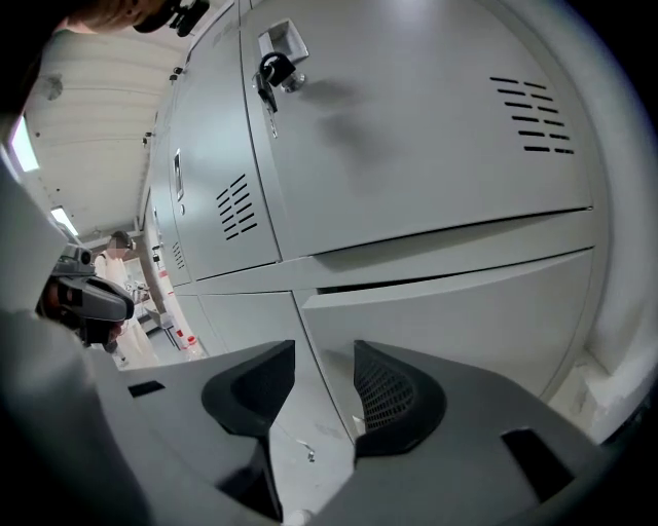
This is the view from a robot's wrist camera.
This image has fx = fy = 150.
How far away does the door at pixel x=451, y=309 sit from the point where this was shot, in mm?
76 millimetres
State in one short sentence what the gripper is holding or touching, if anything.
The gripper isn't holding anything.
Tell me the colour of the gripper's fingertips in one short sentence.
The gripper's fingertips are black.
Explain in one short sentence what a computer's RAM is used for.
RAM temporarily stores the data and programs a computer is actively using.
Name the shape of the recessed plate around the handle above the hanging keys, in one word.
Rectangular
